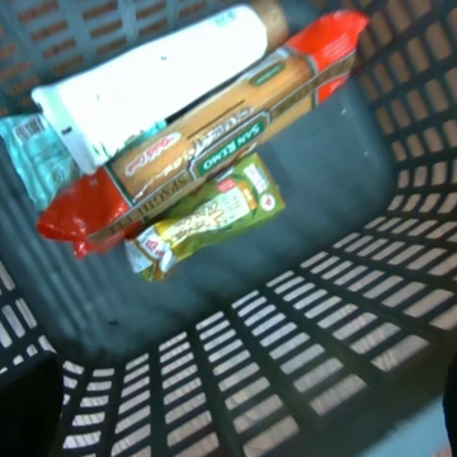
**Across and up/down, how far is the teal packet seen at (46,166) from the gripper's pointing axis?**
15.5 centimeters to the left and 2.4 centimeters down

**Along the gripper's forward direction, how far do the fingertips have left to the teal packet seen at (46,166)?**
approx. 23.7 centimeters

